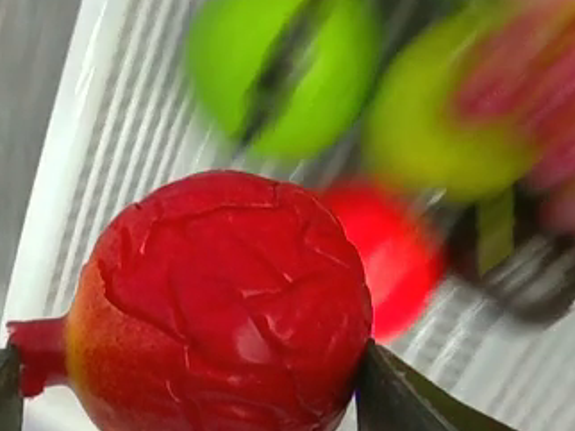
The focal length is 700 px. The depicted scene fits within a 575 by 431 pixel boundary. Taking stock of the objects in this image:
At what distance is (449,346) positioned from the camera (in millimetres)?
376

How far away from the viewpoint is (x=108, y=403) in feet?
0.407

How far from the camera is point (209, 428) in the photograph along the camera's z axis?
0.119 m

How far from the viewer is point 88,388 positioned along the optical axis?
127 mm

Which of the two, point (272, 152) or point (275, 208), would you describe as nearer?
point (275, 208)

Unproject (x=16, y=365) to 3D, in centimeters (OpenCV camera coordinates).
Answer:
(-5.3, 3.0, 13.1)

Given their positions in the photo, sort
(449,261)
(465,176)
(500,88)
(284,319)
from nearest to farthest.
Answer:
(284,319), (500,88), (465,176), (449,261)

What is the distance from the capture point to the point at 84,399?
0.130m

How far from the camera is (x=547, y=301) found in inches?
12.08

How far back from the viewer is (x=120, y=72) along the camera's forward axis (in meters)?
0.283

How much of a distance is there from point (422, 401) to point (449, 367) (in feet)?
0.922

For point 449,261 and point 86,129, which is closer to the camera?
point 86,129

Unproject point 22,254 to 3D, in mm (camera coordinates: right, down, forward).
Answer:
(-115, 17, 292)

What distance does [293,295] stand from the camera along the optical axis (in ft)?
0.409

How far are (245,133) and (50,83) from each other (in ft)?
0.487

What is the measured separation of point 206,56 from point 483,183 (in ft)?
0.397

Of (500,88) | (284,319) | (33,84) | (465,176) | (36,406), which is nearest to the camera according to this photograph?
(284,319)

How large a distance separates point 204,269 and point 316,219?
0.028 m

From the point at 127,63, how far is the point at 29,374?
0.175m

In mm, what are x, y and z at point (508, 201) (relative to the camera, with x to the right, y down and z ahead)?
(89, -5, 300)

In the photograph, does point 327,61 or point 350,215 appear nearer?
point 327,61

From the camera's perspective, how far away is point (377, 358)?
0.447 feet
